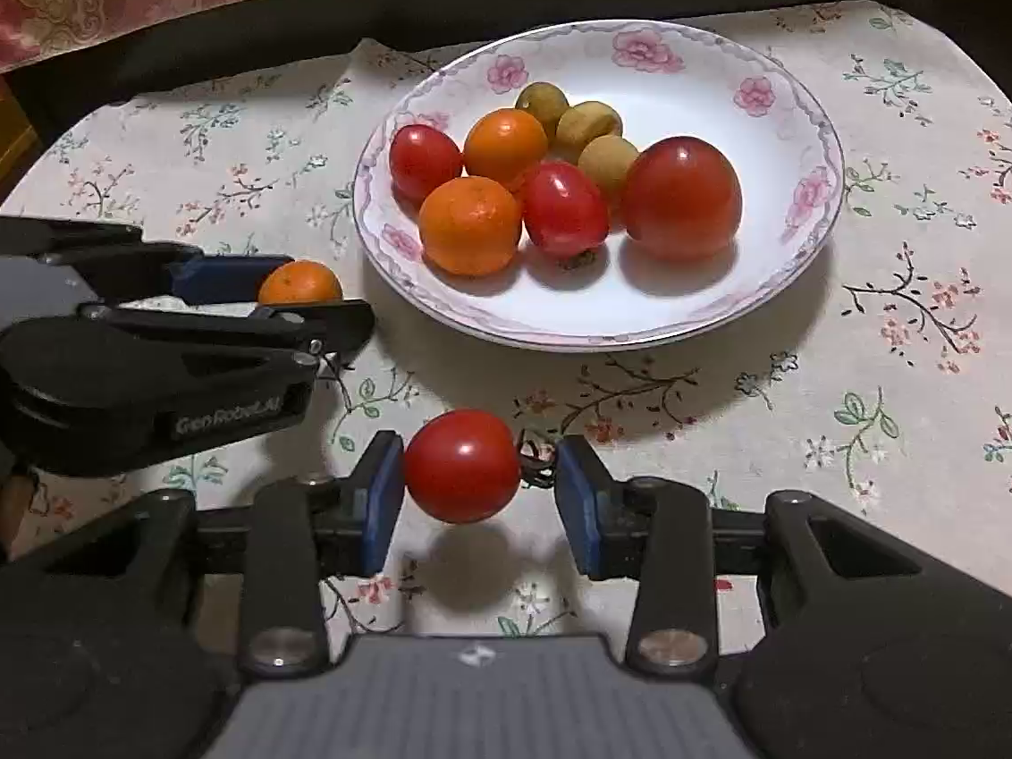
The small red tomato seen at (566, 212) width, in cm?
roughly 2.8cm
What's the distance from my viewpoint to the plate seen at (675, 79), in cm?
27.9cm, roughly.
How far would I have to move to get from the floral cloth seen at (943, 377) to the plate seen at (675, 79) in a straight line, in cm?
Around 17.2cm, point to point.
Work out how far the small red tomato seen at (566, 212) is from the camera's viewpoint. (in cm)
22.0cm.
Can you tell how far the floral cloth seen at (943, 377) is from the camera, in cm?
Estimated at 18.2cm.
